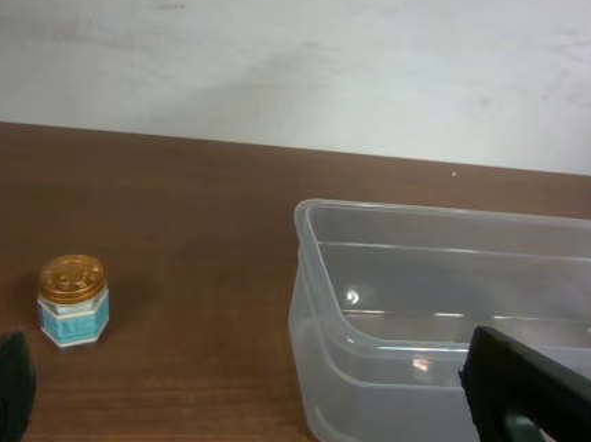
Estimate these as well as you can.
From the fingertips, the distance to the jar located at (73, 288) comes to 21.3 centimeters.
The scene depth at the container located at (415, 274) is 35.0 centimeters.
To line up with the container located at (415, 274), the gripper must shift right.
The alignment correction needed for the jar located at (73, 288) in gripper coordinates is 11.1 centimeters to the left and 10.1 centimeters down.
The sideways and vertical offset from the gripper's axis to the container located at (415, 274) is 12.7 centimeters to the right and 13.8 centimeters down.
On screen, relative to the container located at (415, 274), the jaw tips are lower.
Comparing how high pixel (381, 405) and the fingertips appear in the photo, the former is lower.
